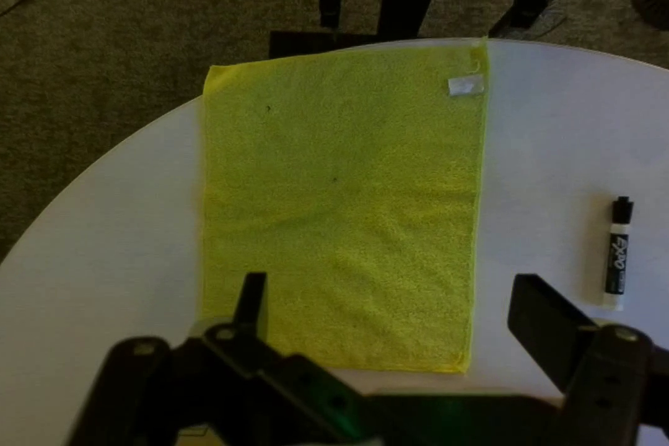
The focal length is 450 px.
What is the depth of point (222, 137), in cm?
53.7
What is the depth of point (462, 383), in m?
0.54
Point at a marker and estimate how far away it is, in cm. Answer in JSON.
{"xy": [618, 254], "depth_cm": 49.0}
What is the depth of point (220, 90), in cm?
53.3
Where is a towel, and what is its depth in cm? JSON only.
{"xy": [341, 185], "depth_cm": 52.5}
